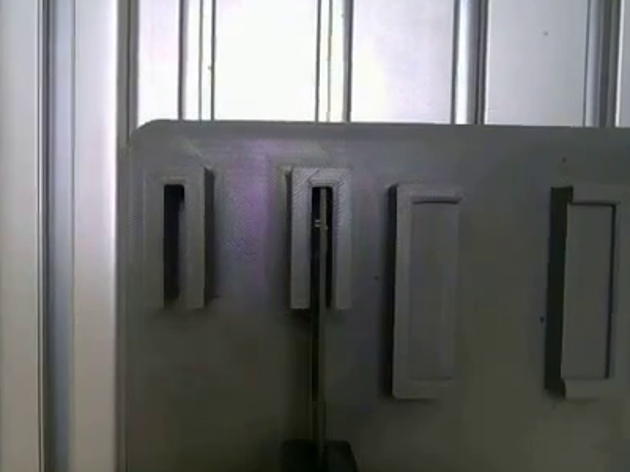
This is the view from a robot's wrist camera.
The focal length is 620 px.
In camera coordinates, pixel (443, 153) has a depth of 17.8 cm.
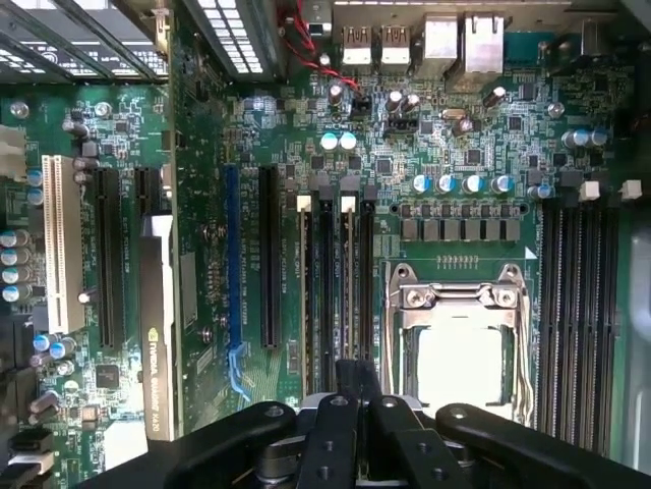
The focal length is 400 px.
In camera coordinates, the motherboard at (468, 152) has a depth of 20.2 cm.
